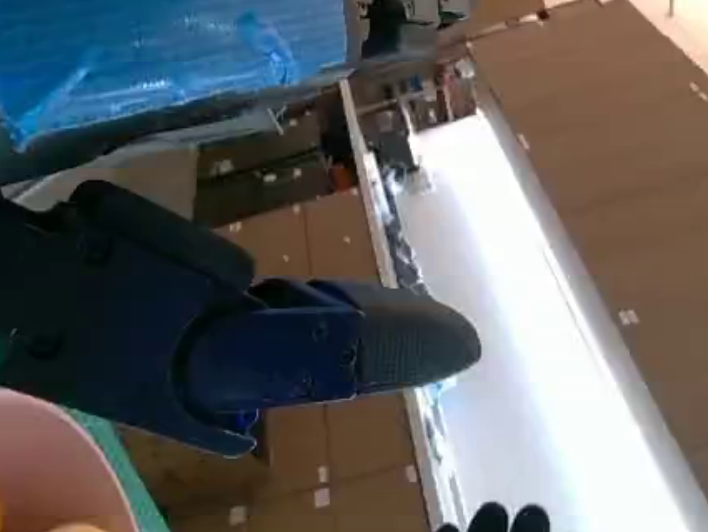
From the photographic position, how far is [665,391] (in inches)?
72.30

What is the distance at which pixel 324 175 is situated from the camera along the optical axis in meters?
2.989

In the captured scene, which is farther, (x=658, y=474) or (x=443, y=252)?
(x=443, y=252)

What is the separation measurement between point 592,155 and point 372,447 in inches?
55.62

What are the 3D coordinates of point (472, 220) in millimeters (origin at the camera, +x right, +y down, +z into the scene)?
(506, -194, 2781)

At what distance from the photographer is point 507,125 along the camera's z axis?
279.9 cm

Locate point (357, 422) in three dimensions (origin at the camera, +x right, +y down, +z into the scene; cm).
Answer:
(1.2, 48.4, 206.7)

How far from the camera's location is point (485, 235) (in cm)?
269.9

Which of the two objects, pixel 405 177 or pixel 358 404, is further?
pixel 405 177

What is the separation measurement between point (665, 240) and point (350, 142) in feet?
5.005

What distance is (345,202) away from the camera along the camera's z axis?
9.195 feet

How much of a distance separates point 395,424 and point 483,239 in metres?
0.979

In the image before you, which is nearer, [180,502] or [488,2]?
[180,502]

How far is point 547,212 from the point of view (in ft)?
8.058

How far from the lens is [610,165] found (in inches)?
96.72

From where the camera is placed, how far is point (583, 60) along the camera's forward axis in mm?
2928

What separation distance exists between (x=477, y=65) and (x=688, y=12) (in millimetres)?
1249

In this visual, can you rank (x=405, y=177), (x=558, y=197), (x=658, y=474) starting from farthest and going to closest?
(x=405, y=177), (x=558, y=197), (x=658, y=474)

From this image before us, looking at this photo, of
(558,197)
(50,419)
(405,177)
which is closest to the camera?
(50,419)

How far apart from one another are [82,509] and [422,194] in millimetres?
2733

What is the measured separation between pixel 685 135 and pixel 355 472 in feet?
5.743

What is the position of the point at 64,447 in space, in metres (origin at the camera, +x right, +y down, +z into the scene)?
(-0.133, 0.083, 0.307)

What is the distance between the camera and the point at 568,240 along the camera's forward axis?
90.18 inches
